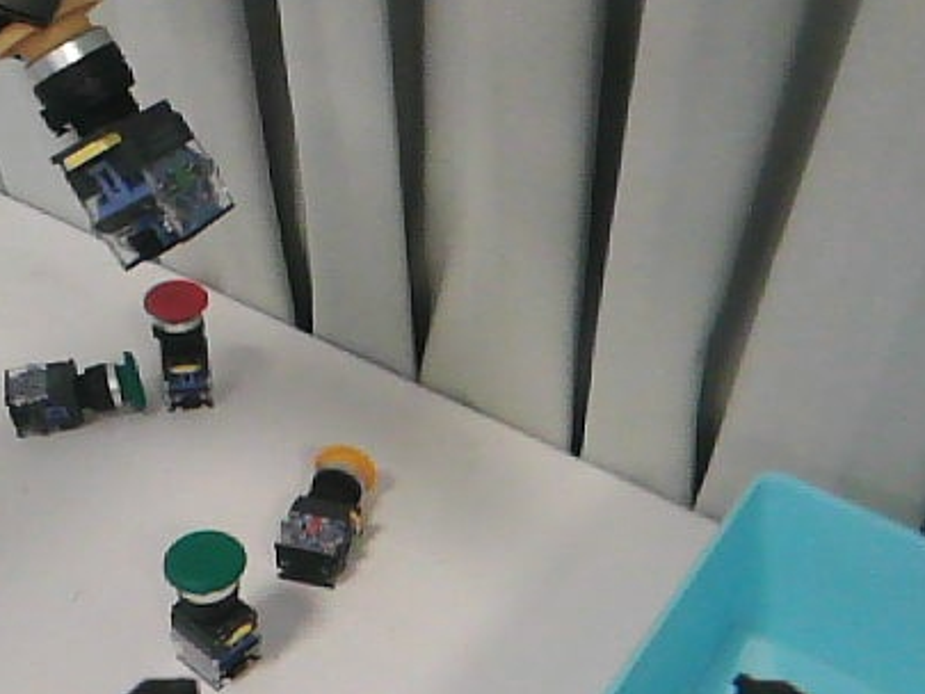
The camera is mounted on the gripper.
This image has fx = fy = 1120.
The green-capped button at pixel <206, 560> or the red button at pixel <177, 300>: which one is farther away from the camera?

The more distant is the red button.

